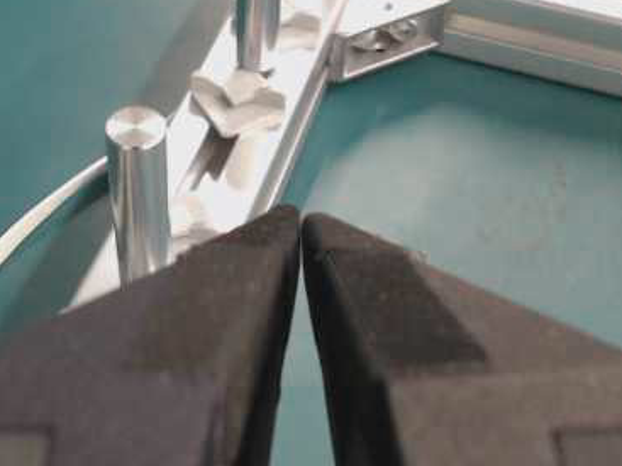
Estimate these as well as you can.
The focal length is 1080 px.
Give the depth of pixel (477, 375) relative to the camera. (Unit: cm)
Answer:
Around 9 centimeters.
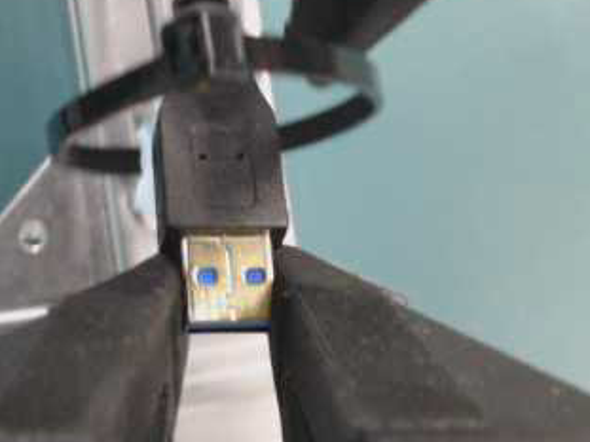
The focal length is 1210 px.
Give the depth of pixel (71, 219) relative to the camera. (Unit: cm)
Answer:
Around 19 centimeters.
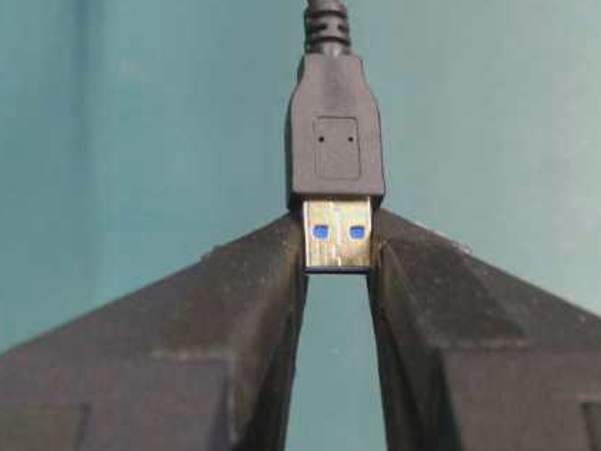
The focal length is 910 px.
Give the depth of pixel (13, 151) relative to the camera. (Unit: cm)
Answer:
Around 23 centimeters.
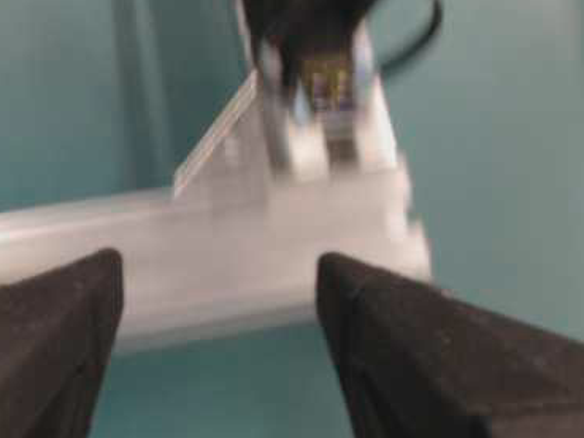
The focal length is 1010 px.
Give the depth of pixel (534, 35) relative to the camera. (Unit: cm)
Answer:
Around 32 centimeters.
